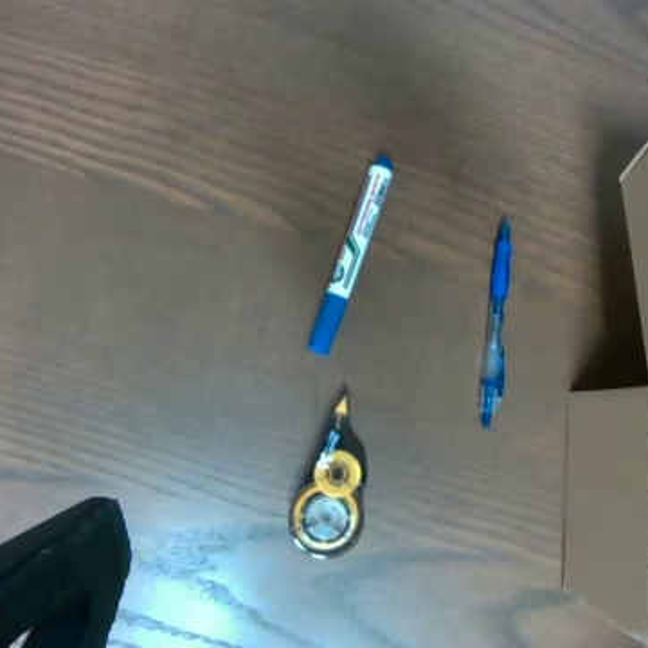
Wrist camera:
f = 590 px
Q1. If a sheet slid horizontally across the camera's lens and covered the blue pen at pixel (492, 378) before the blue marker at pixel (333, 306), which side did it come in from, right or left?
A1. right

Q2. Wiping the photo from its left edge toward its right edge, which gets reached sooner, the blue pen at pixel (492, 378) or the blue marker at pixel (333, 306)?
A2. the blue marker

